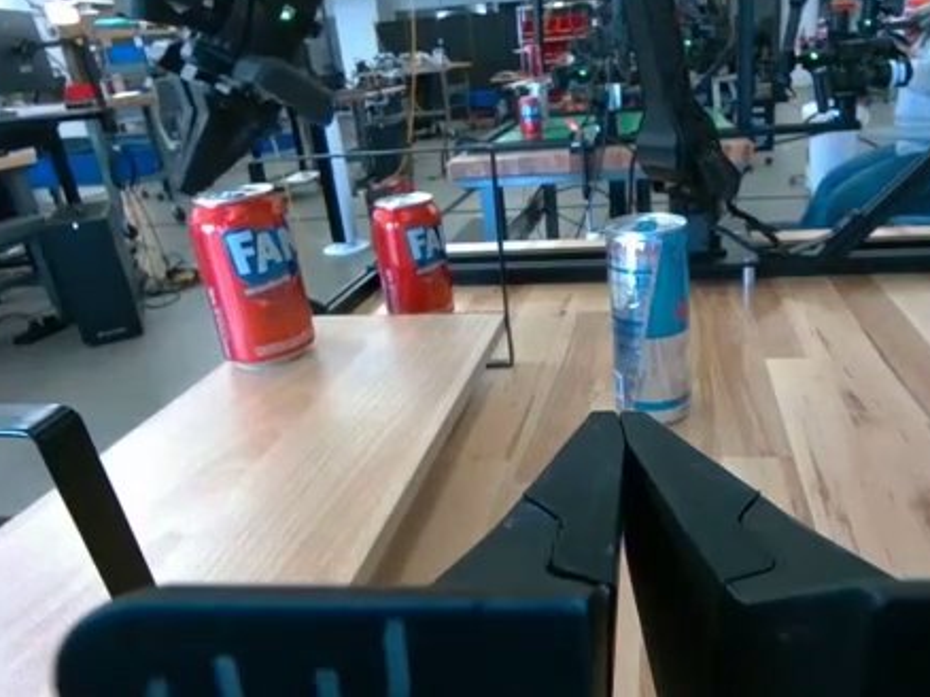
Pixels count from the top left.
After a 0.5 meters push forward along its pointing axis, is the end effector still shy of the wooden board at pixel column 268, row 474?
no
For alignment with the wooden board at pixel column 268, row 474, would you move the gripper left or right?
left
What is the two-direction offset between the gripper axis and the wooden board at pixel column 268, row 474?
0.165 meters left, 0.143 meters down
